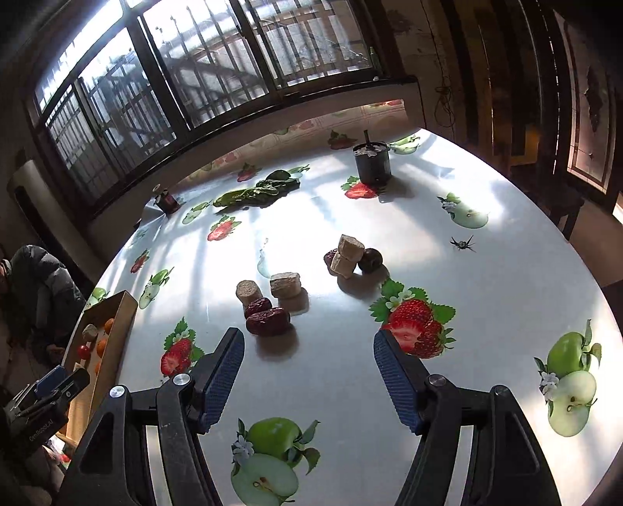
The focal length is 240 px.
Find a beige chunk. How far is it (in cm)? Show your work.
Pixel: (349, 246)
Opposite edges: (338, 245), (363, 253)
Apparent size = √((363 - 338)² + (253 - 245)²) = 26 px
Actual size ≈ 2.5 cm
Depth = focal length · actual size / apparent size = 240 · 2.5 / 26 = 23.1 cm
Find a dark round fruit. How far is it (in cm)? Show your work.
Pixel: (370, 260)
Opposite edges: (365, 273), (376, 250)
Apparent size = √((376 - 365)² + (273 - 250)²) = 25 px
Actual size ≈ 2.7 cm
Depth = focal length · actual size / apparent size = 240 · 2.7 / 25 = 25.9 cm
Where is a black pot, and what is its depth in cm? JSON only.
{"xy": [375, 173], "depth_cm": 35.2}
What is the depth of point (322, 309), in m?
0.236
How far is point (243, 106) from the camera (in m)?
1.104
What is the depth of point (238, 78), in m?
0.995
